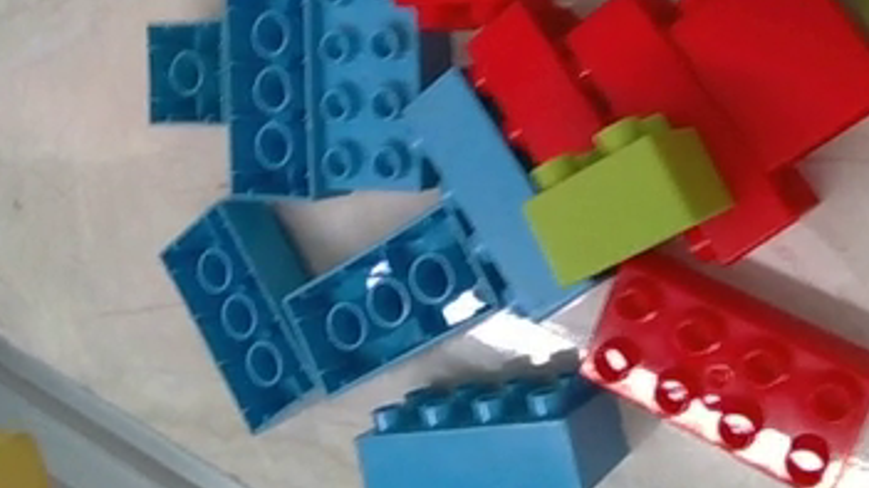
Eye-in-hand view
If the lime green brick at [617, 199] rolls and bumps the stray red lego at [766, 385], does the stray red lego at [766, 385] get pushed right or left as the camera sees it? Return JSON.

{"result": "right"}

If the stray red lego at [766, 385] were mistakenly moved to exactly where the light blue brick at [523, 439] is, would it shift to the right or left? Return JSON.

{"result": "left"}

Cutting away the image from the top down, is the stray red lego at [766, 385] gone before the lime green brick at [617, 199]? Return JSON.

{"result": "no"}

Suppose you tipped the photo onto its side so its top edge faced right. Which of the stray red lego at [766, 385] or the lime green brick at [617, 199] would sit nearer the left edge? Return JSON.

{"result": "the stray red lego"}

